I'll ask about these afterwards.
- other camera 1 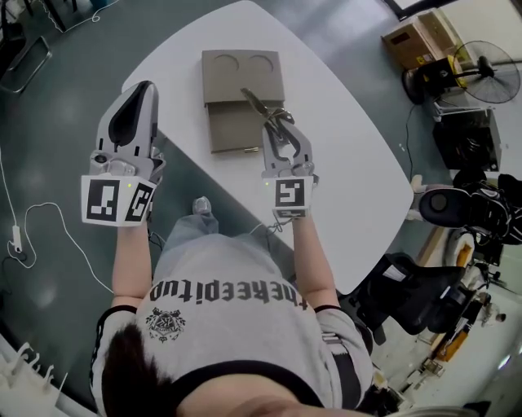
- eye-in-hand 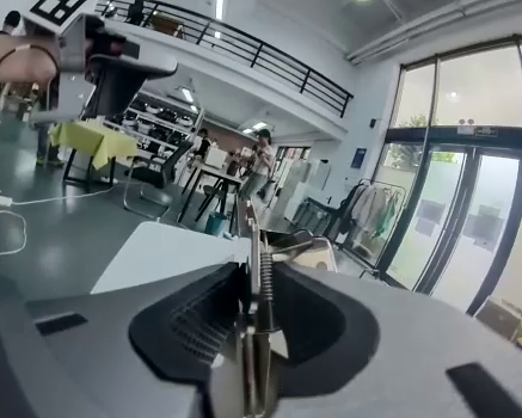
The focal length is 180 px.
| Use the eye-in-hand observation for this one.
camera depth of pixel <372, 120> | 10.3 feet |
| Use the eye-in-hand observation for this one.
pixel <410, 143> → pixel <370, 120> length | 3.4 feet |
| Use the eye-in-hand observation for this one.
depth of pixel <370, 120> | 10.6 feet |
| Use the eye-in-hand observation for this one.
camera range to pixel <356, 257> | 10.7 feet |
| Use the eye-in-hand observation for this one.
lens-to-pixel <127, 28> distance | 6.3 feet |
